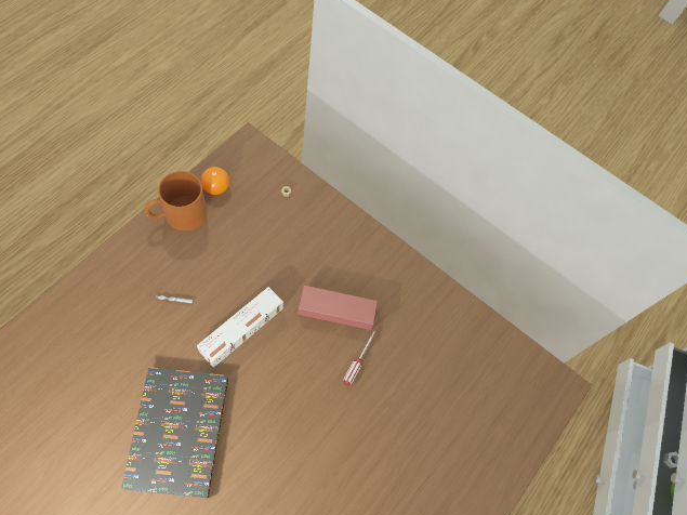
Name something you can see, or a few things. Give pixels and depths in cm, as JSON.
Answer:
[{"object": "book", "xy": [176, 433], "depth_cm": 111.8}, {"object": "screwdriver", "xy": [355, 366], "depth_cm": 122.1}, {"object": "block", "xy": [338, 307], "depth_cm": 125.2}, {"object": "mug", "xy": [180, 195], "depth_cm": 135.6}]

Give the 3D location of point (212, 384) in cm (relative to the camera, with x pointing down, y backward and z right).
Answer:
(24.2, -116.4, -25.0)

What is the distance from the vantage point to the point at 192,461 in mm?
1100

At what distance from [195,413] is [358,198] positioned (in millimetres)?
933

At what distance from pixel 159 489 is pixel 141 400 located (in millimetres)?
164

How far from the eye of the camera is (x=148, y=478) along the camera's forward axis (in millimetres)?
1080

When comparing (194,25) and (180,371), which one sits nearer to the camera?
(180,371)

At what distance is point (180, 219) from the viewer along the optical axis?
1.28 metres

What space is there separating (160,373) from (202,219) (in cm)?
35.2

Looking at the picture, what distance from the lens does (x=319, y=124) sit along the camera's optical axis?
1.73 meters

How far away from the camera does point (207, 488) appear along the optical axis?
1083mm

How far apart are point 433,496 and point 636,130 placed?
1.95 metres

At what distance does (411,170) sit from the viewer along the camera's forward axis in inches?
62.74

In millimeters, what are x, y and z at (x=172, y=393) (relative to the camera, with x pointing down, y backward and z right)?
(256, -1149, -322)

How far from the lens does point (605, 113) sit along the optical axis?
2520 millimetres

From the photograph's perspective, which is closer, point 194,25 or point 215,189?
point 215,189

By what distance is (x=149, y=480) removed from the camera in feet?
3.54
